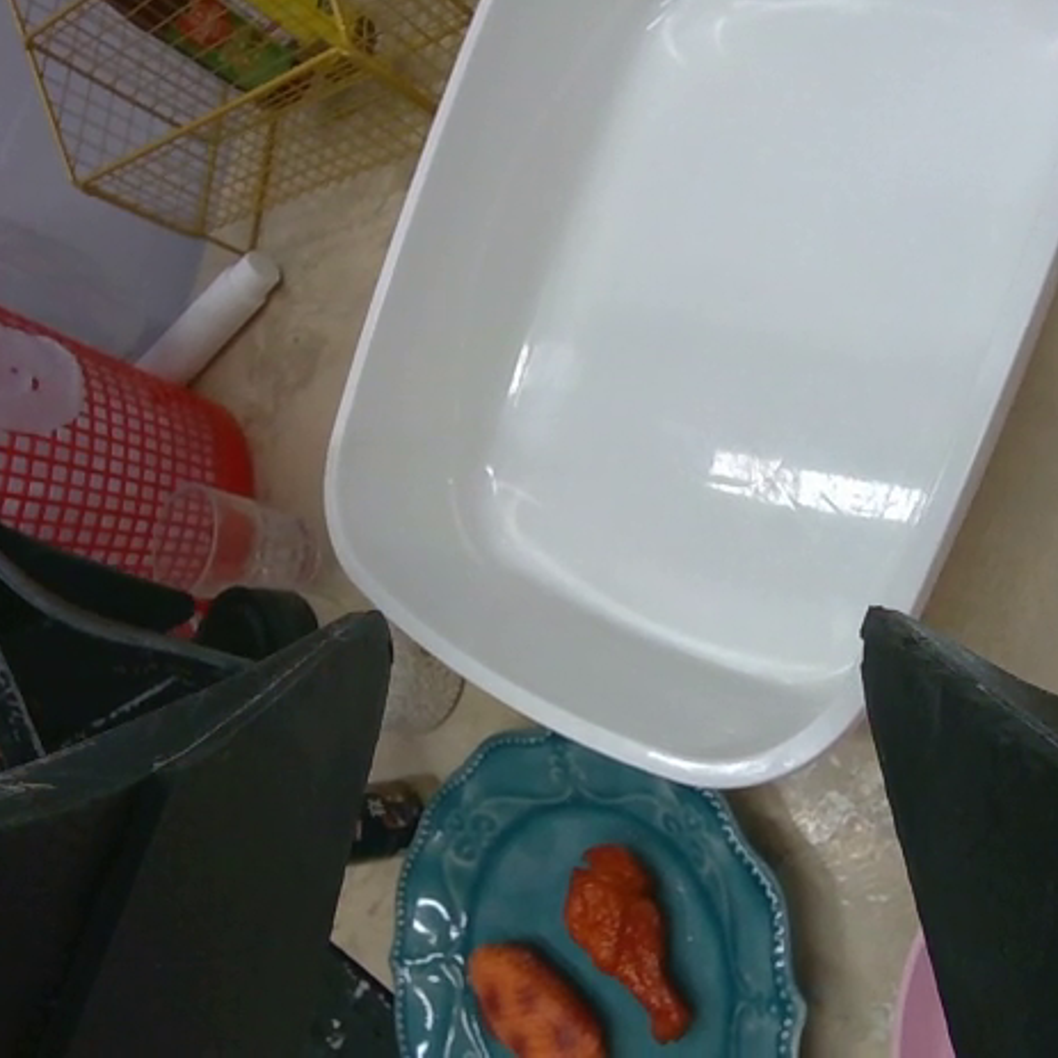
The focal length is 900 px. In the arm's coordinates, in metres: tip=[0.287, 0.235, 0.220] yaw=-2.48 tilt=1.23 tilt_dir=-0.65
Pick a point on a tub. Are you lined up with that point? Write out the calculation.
Tub: at (725, 259)
Going straight down, the gripper lands at: (972, 704)
Error right in the image ≈ -0.083 m
Error up in the image ≈ 0.194 m
Image right, in the arm's axes = (cos(yaw), sin(yaw)) = (cos(-2.48), sin(-2.48)) = (-0.789, -0.614)
Image up, in the arm's axes = (-sin(yaw), cos(yaw)) = (0.614, -0.789)
Move = error right * image right + error up * image up = -0.083 * (-0.789, -0.614) + 0.194 * (0.614, -0.789) = (0.185, -0.102) m
New position = tip + move = (0.287, 0.235) + (0.185, -0.102) = (0.472, 0.133) m
Distance to move = sqrt(0.185^2 + (-0.102)^2) = 0.211 m
Lined up (within 0.02 m)? 0.211 >= 0.02, so no
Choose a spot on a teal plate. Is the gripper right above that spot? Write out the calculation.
Teal plate: at (506, 830)
Going straight down, the gripper lands at: (972, 704)
Error right in the image ≈ -0.204 m
Error up in the image ≈ -0.048 m
Image right, in the arm's axes = (cos(yaw), sin(yaw)) = (cos(-2.48), sin(-2.48)) = (-0.789, -0.614)
Image up, in the arm's axes = (-sin(yaw), cos(yaw)) = (0.614, -0.789)
Move = error right * image right + error up * image up = -0.204 * (-0.789, -0.614) + (-0.048) * (0.614, -0.789) = (0.131, 0.163) m
New position = tip + move = (0.287, 0.235) + (0.131, 0.163) = (0.418, 0.398) m
Distance to move = sqrt(0.131^2 + 0.163^2) = 0.209 m
Lined up (within 0.02 m)? 0.209 >= 0.02, so no
